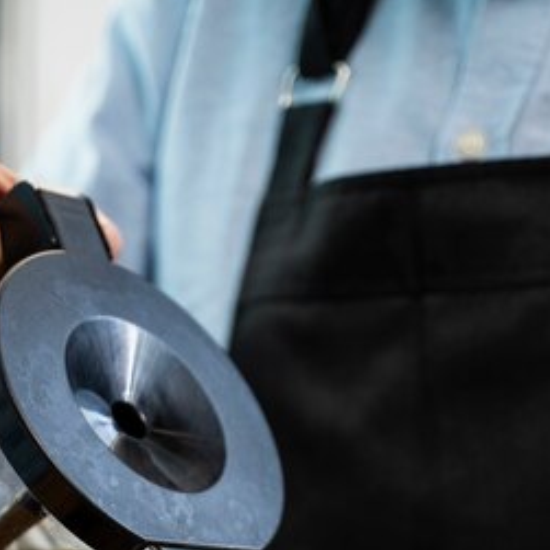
* **the black handle camera depth:** 88.7 centimetres.
